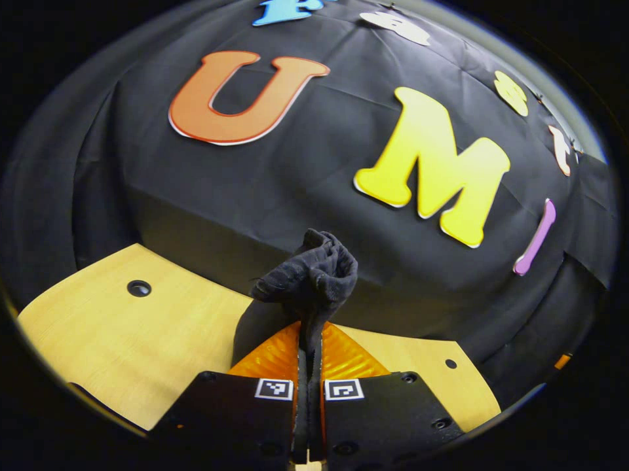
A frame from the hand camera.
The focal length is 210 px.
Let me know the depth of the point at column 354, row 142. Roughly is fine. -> 0.34 m
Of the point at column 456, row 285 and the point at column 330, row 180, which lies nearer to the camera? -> The point at column 330, row 180
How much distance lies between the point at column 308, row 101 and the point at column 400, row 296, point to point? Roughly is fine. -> 0.50 m
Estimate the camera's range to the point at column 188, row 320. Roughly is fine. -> 0.30 m
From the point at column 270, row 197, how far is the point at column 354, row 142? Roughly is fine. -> 0.19 m
